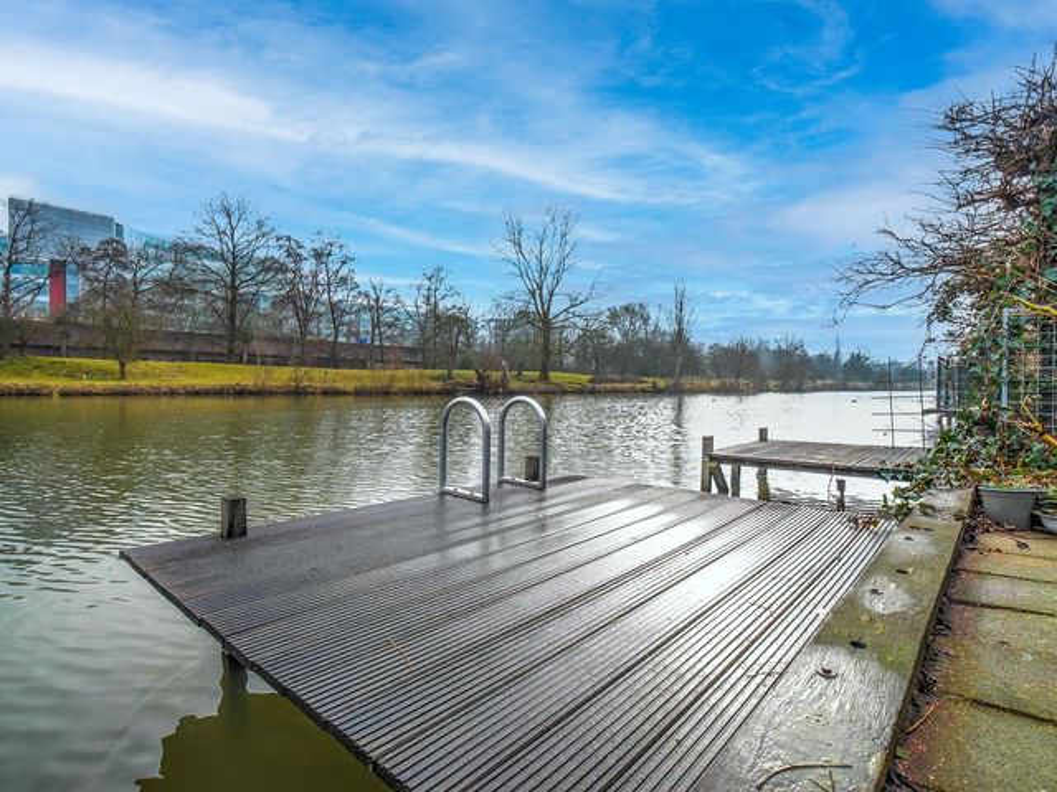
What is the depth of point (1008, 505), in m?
3.693
